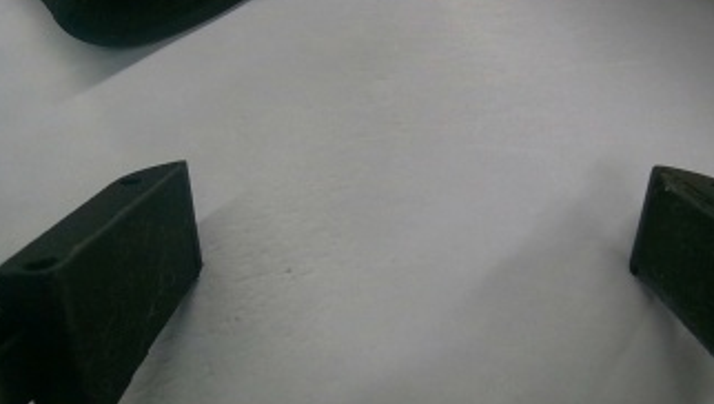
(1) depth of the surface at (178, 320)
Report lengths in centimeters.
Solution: Depth: 9.7 centimeters.
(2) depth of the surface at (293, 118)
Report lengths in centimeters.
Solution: Depth: 11.6 centimeters.
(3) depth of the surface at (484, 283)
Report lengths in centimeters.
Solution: Depth: 9.8 centimeters.
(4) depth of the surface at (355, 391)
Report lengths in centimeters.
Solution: Depth: 9.0 centimeters.
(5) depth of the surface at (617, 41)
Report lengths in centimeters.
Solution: Depth: 12.3 centimeters.
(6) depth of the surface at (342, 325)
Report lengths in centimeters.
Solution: Depth: 9.6 centimeters.
